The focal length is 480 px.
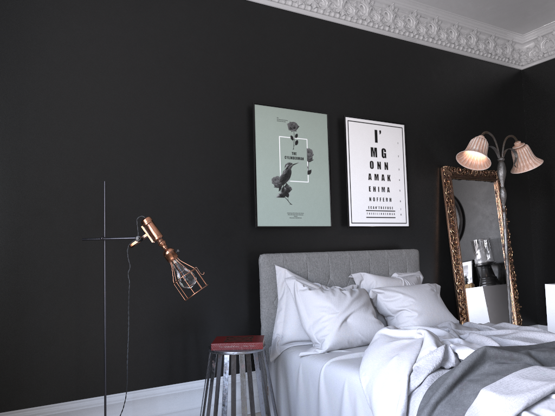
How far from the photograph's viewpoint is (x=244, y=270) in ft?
13.2

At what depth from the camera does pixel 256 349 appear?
10.5 feet

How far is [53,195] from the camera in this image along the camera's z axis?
11.0 feet

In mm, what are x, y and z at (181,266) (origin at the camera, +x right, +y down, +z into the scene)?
(-589, 301, 2944)

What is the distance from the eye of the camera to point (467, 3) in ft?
16.9

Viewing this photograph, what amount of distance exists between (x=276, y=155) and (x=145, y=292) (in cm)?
159

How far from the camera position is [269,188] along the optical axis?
4137 millimetres

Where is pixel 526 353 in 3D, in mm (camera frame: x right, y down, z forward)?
(1250, 687, 2418)

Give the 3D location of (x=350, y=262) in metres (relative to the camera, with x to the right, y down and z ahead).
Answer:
(0.67, 0.41, 4.36)

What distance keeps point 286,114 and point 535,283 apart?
391 cm

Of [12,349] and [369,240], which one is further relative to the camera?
[369,240]

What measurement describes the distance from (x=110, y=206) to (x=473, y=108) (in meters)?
4.24

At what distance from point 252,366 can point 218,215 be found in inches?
50.6

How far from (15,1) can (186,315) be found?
2546mm

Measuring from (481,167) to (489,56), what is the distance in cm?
196

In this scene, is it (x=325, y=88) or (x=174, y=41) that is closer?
(x=174, y=41)

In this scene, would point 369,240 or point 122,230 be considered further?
point 369,240

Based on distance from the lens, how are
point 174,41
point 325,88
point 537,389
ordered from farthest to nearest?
1. point 325,88
2. point 174,41
3. point 537,389

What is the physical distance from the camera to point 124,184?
3.59 metres

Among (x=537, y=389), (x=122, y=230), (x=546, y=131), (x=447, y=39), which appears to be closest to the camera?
(x=537, y=389)

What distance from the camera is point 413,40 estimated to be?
5.16m

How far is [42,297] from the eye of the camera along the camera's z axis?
3.27 meters

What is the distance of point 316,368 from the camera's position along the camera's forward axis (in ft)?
10.7
